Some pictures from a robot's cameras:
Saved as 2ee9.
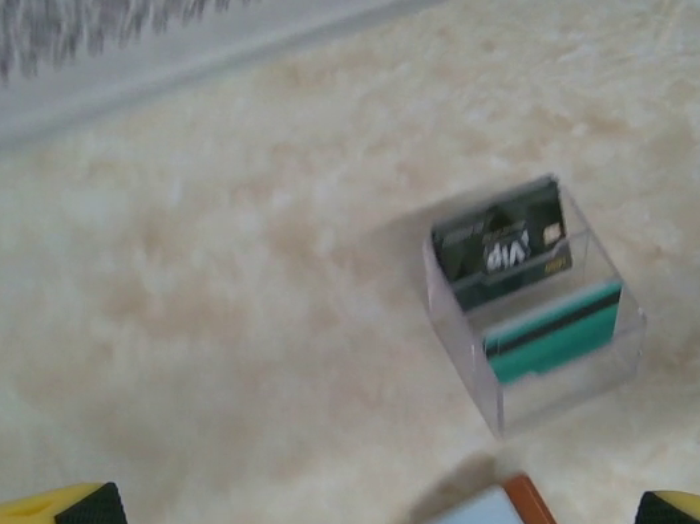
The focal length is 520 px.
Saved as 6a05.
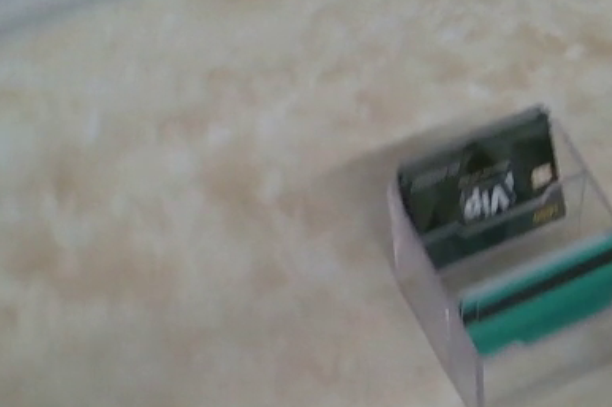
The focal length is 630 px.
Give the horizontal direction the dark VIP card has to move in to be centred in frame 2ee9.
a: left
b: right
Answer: a
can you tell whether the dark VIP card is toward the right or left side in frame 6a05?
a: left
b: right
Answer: b
